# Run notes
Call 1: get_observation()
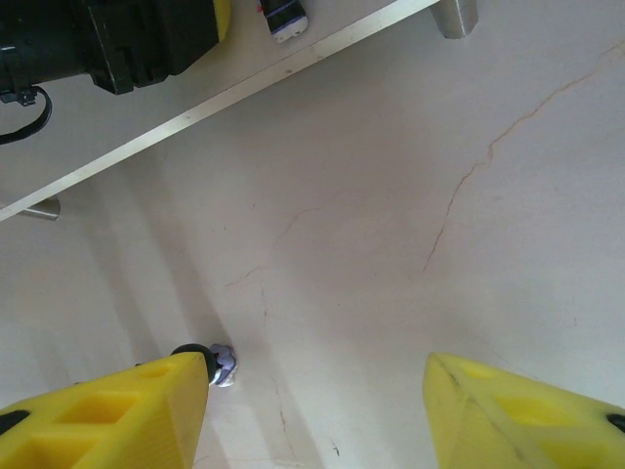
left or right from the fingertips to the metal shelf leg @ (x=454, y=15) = right
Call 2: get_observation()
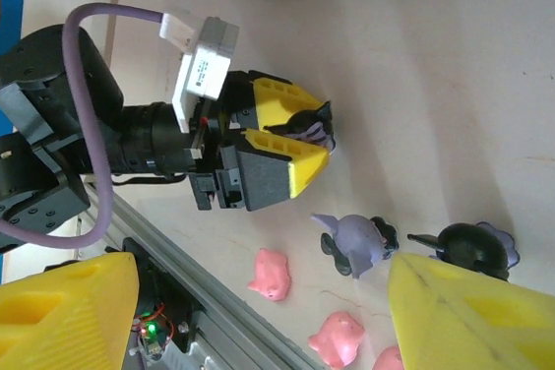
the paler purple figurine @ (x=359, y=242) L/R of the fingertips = right
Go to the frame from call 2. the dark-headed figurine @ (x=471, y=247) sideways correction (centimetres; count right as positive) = 11.4
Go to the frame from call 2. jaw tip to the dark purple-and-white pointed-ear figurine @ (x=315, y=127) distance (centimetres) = 19.8
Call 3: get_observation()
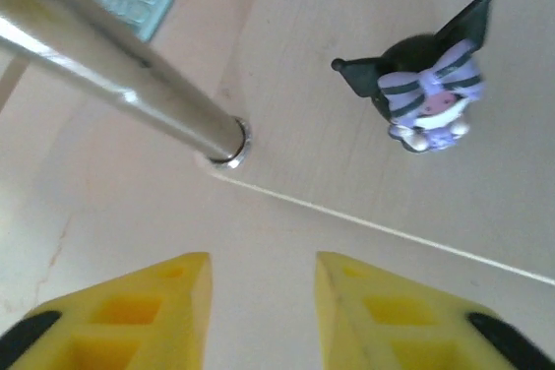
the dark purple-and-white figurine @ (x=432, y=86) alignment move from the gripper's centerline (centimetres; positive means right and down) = 5.4, -3.1
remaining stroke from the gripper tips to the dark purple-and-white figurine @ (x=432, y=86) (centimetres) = 4.8
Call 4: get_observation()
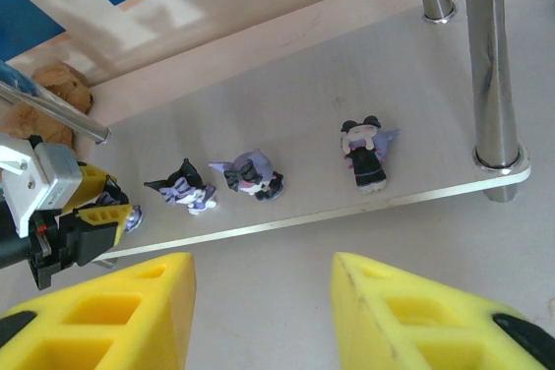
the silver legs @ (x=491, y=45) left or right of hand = right
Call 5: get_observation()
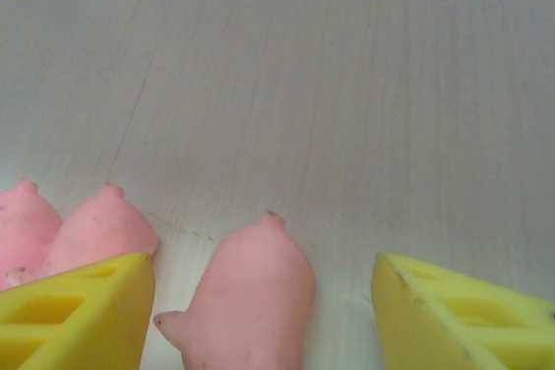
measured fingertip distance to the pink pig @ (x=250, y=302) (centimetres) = 0.8
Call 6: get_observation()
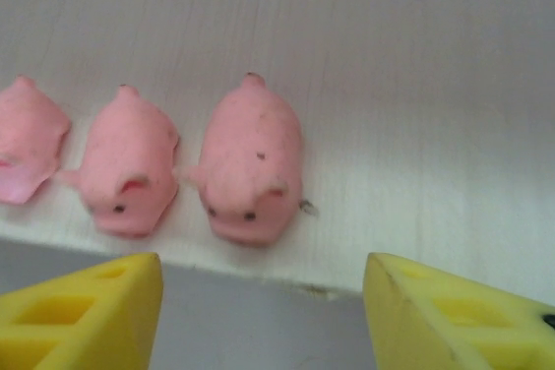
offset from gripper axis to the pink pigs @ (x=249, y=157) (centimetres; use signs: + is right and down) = -0.4, -1.9
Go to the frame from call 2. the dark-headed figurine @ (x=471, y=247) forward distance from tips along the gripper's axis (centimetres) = 9.0
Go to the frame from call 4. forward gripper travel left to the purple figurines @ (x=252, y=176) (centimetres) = 20.1
